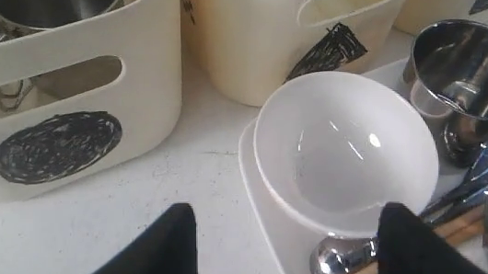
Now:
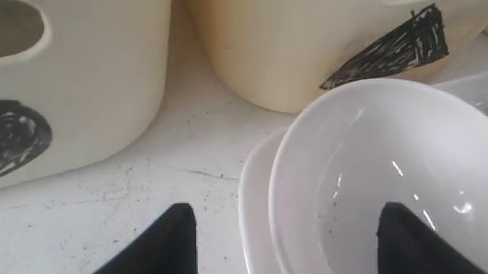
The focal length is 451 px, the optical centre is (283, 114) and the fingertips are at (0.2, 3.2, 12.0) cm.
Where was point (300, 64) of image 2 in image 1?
[266, 72]
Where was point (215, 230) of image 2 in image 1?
[228, 186]
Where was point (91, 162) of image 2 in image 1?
[142, 153]
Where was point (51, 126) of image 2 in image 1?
[121, 127]
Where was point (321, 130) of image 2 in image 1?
[281, 108]
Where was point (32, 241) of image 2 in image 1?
[113, 205]
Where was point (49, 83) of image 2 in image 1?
[122, 98]
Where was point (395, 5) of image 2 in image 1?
[314, 26]
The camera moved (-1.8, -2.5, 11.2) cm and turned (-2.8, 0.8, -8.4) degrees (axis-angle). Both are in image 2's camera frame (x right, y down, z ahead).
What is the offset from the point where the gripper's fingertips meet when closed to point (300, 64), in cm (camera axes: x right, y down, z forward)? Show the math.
Match in image 1: (266, 72)
Lens distortion: small
Without the rotation = (266, 72) rotated by (2.8, -0.8, 8.4) degrees = (268, 47)
Parallax in x = 268 - 300 = -32 px
Pixels from centre = 268 - 283 = -15 px
Depth = (focal length × move right - pixels from centre × move ahead) / parallax = (451 × (-1.8) - (-15) × 11.2) / (-32) = (-811.8 - (-168)) / (-32) = -643.8 / (-32) = 20.1 cm
Right of the camera = (x - centre x) × depth / focal length = (300 - 283) × 20.1 / 451 = 0.8 cm
Down from the camera = (y - centre y) × depth / focal length = (64 - 114) × 20.1 / 451 = -2.2 cm
Offset = (right, down, depth) - fingertips = (0.8, -2.2, 20.1) - (0.2, 3.2, 12.0) = (0.6, -5.4, 8.1) cm
Between the fingers? no
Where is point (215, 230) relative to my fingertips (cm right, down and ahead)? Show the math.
Match in image 1: (228, 186)
Lens distortion: small
Without the rotation = (228, 186) rotated by (2.8, -0.8, 8.4) degrees = (214, 155)
Parallax in y = 155 - 230 = -75 px
Pixels from centre = 155 - 114 = 41 px
Depth = (focal length × move down - pixels from centre × move ahead) / parallax = (451 × (-2.5) - 41 × 11.2) / (-75) = (-1127.5 - 459.2) / (-75) = -1586.7 / (-75) = 21.2 cm
Right of the camera = (x - centre x) × depth / focal length = (215 - 283) × 21.2 / 451 = -3.2 cm
Down from the camera = (y - centre y) × depth / focal length = (230 - 114) × 21.2 / 451 = 5.5 cm
Offset = (right, down, depth) - fingertips = (-3.2, 5.5, 21.2) - (0.2, 3.2, 12.0) = (-3.4, 2.3, 9.2) cm
Between the fingers? no
